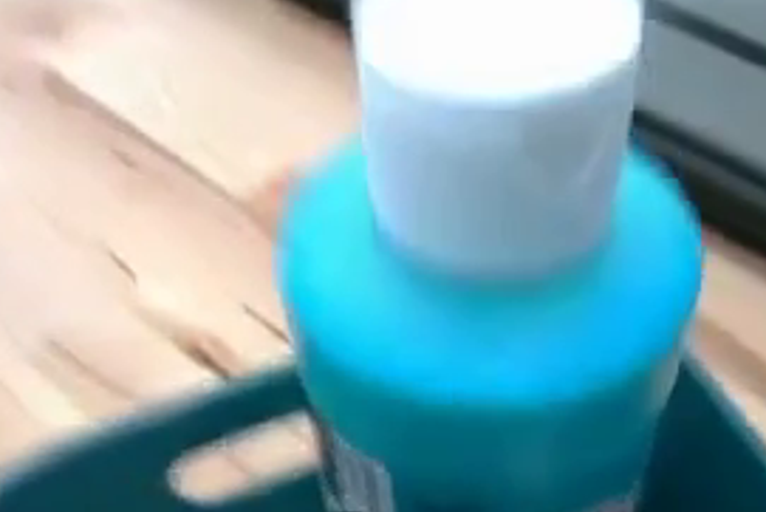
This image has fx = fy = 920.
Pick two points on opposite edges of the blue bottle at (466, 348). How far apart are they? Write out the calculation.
Actual size: about 4.3 cm
Endpoints: (304, 381), (692, 303)
Size in pixels = sqrt((692 - 304)^2 + (381 - 303)^2) = 396 px
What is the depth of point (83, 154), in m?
0.327
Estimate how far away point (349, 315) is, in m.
0.095
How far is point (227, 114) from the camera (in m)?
0.342
